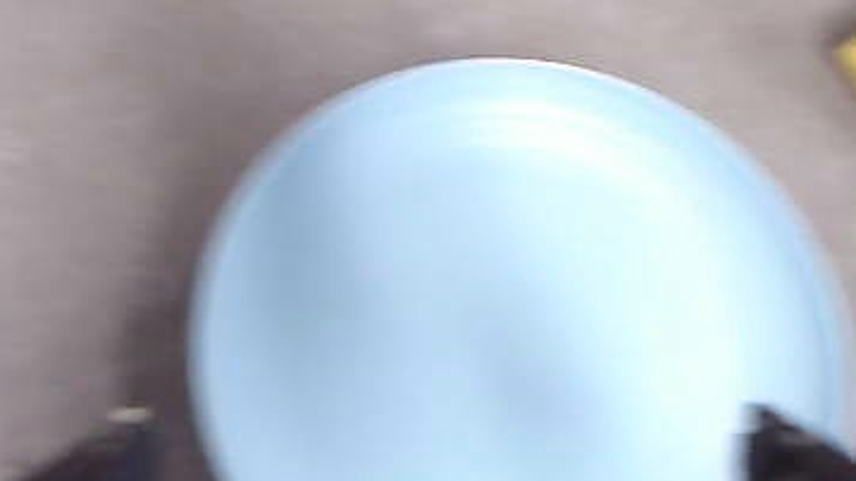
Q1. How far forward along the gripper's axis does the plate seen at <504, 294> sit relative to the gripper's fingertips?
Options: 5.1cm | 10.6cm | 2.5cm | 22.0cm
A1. 22.0cm

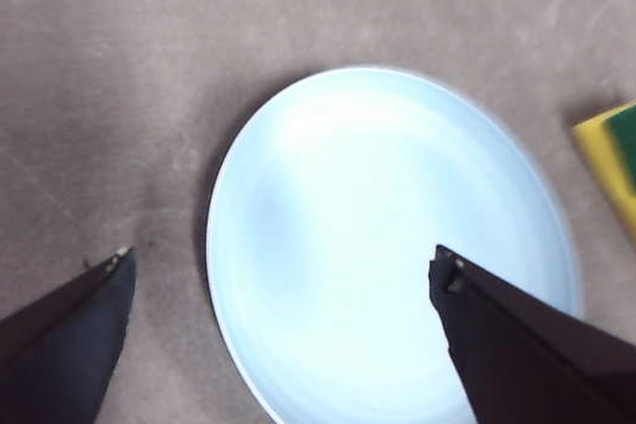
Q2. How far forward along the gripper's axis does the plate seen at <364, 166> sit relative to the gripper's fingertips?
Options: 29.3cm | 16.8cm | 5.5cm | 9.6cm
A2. 16.8cm

